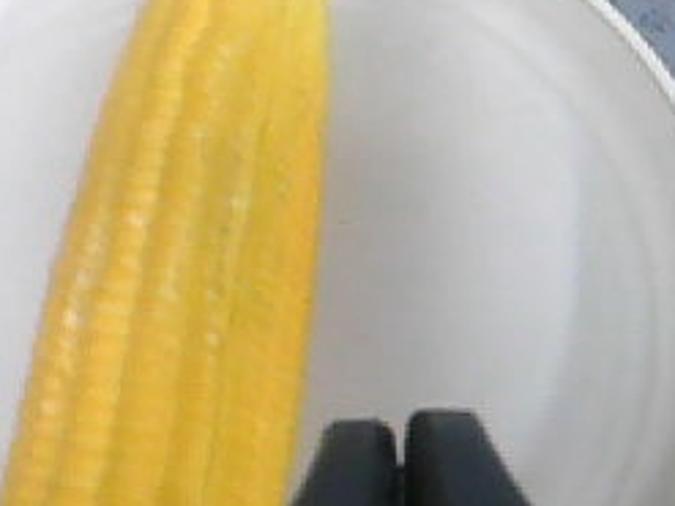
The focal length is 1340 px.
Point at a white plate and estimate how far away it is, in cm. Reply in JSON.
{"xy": [531, 244], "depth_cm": 29.8}
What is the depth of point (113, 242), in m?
0.243
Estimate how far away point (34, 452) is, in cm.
22.9
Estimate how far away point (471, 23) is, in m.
0.318
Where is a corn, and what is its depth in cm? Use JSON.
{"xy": [148, 458], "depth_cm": 22.6}
